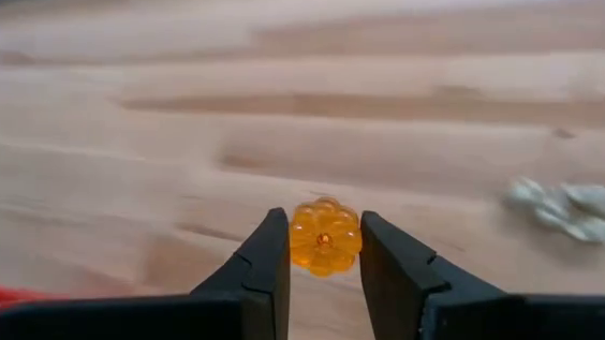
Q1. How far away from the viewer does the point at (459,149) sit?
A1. 19.4 centimeters

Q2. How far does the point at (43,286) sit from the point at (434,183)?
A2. 31.9 centimeters

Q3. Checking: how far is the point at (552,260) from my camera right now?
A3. 16.6 centimeters

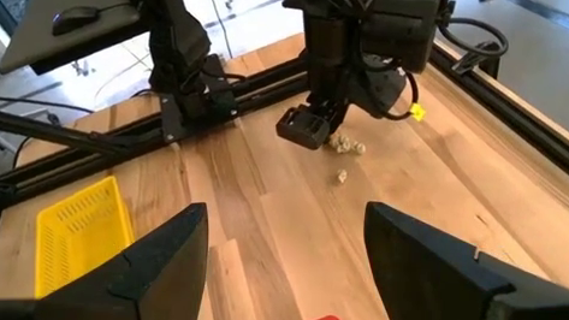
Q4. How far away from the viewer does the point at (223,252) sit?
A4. 45.8 centimeters

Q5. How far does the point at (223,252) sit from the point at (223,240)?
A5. 1.6 centimeters

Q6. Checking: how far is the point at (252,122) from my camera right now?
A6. 60.9 centimeters

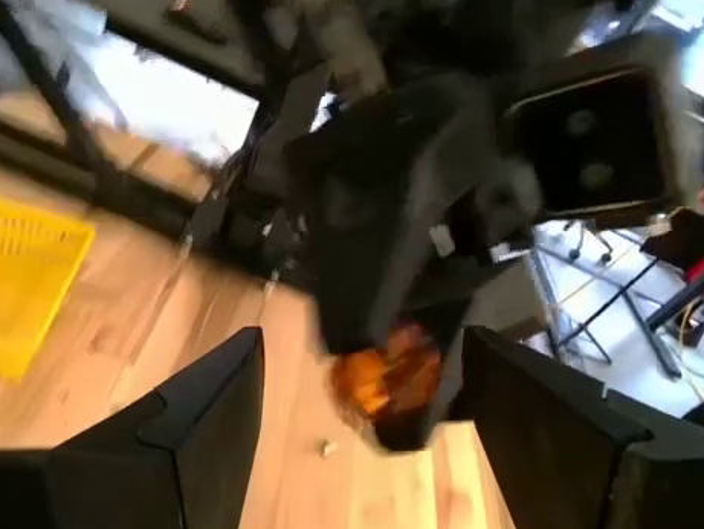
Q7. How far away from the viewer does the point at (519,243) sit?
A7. 16.0 centimeters

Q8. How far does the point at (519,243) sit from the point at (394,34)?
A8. 7.7 centimeters

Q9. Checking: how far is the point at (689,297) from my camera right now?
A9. 290.1 centimeters

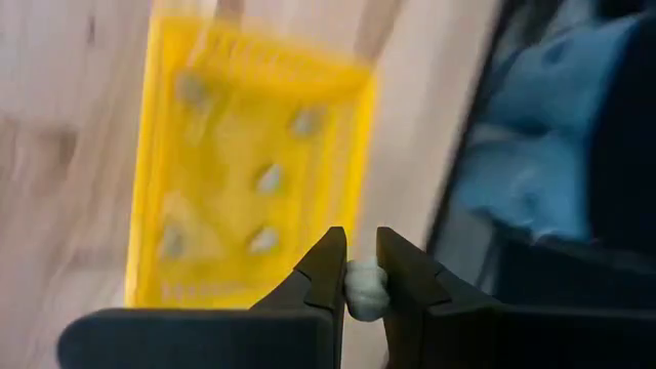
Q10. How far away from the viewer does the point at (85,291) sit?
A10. 18.4 centimeters

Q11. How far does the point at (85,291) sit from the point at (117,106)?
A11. 10.5 centimeters

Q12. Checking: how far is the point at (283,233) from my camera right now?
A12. 24.0 centimeters

